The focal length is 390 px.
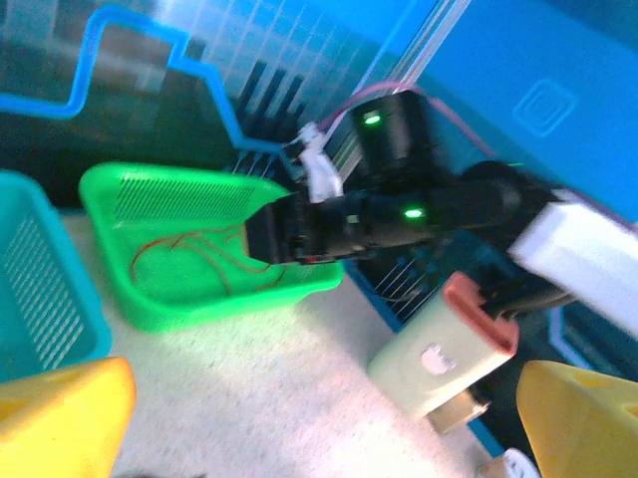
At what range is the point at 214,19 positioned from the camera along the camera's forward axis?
51.2cm

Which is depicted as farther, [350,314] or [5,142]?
[350,314]

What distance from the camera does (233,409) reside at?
48.0 cm

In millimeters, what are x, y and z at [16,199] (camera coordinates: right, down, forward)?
(-334, -43, 424)

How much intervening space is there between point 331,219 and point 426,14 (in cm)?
57.9

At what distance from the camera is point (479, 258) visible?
0.72m

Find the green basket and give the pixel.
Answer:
(199, 299)

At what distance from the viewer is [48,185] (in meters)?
0.54

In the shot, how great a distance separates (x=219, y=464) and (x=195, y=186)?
41.1 centimetres

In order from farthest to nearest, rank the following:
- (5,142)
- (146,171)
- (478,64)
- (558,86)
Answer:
1. (478,64)
2. (558,86)
3. (146,171)
4. (5,142)

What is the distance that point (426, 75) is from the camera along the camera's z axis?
771 millimetres

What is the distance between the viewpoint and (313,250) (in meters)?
0.36

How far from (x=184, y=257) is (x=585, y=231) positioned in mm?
534

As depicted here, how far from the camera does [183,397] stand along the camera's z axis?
0.46 meters

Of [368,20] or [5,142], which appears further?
[368,20]

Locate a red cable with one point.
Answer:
(158,242)

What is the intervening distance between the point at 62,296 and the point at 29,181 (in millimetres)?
147

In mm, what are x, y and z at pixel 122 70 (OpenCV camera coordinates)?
(-251, -215, 491)

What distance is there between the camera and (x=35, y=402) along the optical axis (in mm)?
69
